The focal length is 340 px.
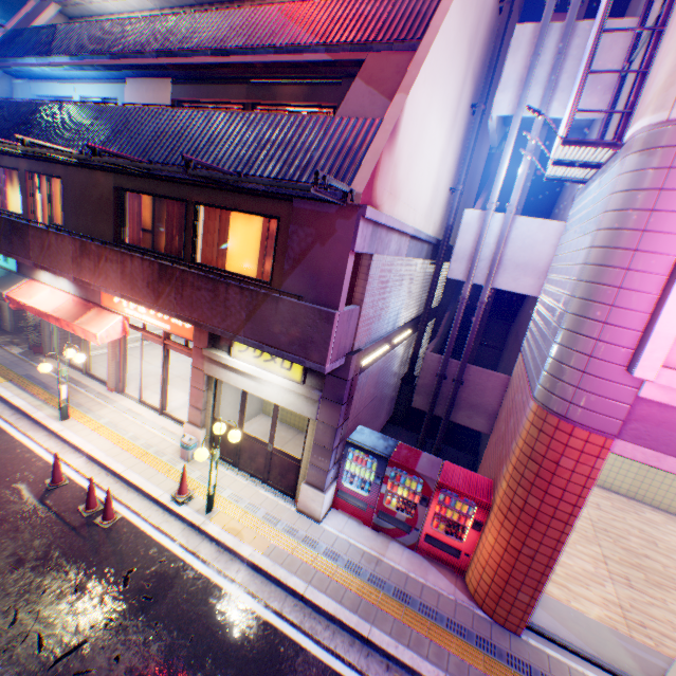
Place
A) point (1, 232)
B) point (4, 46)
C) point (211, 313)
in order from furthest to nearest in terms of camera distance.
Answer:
point (4, 46) → point (1, 232) → point (211, 313)

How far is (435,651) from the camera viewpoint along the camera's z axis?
20.0 ft

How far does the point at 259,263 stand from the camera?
866cm

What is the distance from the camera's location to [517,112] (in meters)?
8.85

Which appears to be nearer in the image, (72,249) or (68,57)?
(72,249)

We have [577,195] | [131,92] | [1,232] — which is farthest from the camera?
[131,92]

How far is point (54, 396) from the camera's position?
11.2m

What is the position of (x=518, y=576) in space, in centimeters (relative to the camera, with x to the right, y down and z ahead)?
(343, 451, 643)

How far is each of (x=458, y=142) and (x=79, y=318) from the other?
43.3 ft

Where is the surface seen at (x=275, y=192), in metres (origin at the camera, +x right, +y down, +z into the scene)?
(-1.13, -2.66, 6.14)

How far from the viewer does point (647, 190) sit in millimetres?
4811

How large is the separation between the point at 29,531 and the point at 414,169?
11259 millimetres

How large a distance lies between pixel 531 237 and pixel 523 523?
7390 mm

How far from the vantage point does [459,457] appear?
12.3 meters

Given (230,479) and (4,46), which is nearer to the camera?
(230,479)

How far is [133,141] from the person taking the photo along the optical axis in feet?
26.5

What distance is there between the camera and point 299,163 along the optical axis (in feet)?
20.6

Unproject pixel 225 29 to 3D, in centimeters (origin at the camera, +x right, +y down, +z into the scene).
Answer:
(-296, -815, 890)

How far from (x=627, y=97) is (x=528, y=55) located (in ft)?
14.0

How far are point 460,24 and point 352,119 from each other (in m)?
4.02

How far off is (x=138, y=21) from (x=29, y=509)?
14065 mm

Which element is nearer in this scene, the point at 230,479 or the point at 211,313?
the point at 211,313

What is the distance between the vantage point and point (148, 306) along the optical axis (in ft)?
27.1
